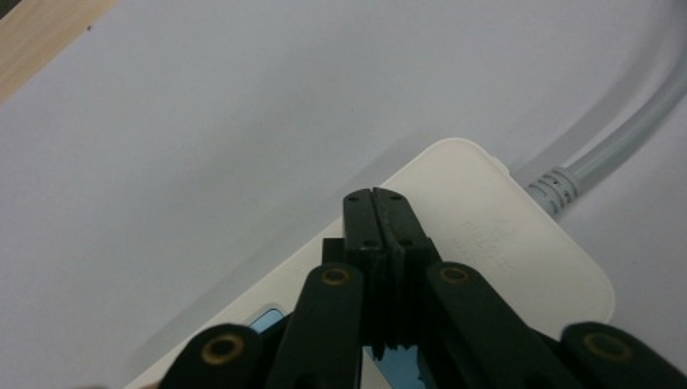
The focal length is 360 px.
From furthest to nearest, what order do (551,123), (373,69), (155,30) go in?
(155,30) > (373,69) > (551,123)

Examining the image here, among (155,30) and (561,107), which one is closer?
(561,107)

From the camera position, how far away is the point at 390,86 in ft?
0.52

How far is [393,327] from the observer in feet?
0.26

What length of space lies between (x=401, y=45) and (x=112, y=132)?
0.15 m

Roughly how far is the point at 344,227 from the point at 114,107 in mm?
169

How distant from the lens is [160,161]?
175mm

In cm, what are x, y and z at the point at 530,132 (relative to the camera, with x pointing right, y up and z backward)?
(7.4, 2.5, -14.0)

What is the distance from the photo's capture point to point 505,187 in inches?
4.32

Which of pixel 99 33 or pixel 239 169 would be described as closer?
pixel 239 169

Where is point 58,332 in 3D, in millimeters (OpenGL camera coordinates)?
(-132, -64, -164)

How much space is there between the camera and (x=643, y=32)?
141 millimetres

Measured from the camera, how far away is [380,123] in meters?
0.15

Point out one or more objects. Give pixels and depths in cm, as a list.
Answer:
- white power strip (497, 243): 10.6 cm

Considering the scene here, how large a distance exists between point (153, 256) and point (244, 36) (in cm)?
11.7

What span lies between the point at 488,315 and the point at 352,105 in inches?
4.67

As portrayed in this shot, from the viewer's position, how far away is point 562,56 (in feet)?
0.47

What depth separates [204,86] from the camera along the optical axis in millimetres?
180
